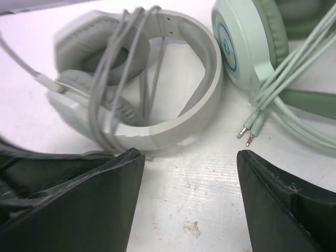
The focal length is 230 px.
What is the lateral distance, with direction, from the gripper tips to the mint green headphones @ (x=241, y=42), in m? My estimate is 0.043 meters right.
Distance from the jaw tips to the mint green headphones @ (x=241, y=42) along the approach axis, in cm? About 9.5 centimeters.
